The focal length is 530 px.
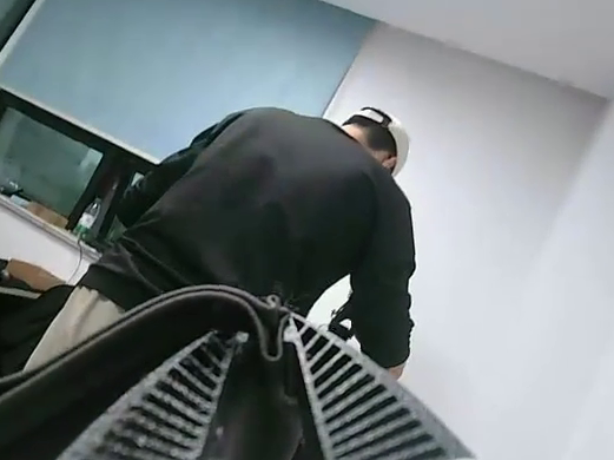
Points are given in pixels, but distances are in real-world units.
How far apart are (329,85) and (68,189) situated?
3.791ft

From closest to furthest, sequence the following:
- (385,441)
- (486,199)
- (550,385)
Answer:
1. (385,441)
2. (550,385)
3. (486,199)

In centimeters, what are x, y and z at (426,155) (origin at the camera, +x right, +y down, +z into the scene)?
(44.6, -28.1, 200.5)

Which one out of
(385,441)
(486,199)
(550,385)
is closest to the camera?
(385,441)

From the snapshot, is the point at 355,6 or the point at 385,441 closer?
the point at 385,441

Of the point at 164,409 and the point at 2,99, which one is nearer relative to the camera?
the point at 164,409

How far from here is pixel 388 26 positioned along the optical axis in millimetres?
2192

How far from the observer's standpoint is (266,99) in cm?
218.0

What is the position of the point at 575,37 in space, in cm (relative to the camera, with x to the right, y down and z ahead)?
(89.8, -64.4, 179.4)

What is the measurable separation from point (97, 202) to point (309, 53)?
3.486 ft

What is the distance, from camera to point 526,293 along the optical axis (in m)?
1.727

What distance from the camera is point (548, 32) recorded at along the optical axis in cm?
183.6

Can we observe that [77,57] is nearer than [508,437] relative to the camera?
No

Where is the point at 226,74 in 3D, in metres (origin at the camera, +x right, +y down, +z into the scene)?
(-0.333, -0.645, 2.227)

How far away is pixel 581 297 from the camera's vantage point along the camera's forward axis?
1638mm

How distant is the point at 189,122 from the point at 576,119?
58.22 inches

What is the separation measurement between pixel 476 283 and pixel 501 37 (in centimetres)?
90.4

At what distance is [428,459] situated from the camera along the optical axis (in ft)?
0.285

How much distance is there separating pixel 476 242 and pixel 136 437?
1890mm

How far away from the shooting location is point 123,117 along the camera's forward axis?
7.288ft

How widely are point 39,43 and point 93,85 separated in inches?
13.23

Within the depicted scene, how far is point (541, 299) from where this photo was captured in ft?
5.560

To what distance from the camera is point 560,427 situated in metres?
1.524
